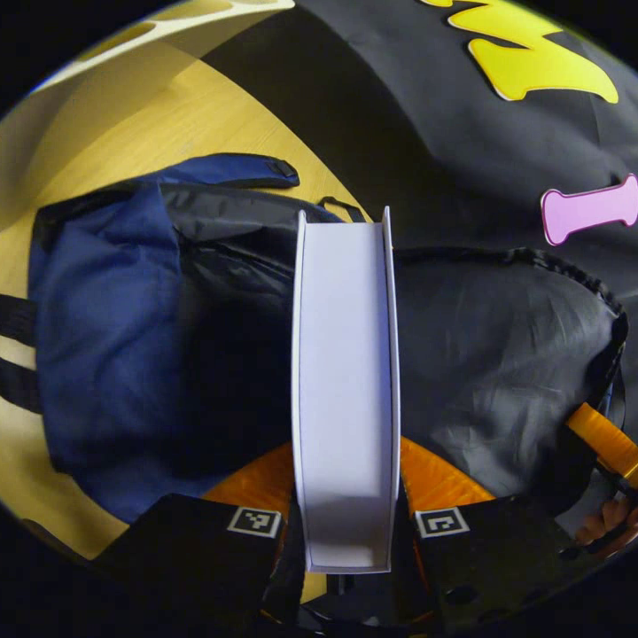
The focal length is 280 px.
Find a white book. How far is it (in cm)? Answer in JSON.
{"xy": [343, 381], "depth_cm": 10.2}
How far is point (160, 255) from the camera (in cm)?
14.3
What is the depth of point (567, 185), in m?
0.34
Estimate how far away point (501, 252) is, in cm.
16.0
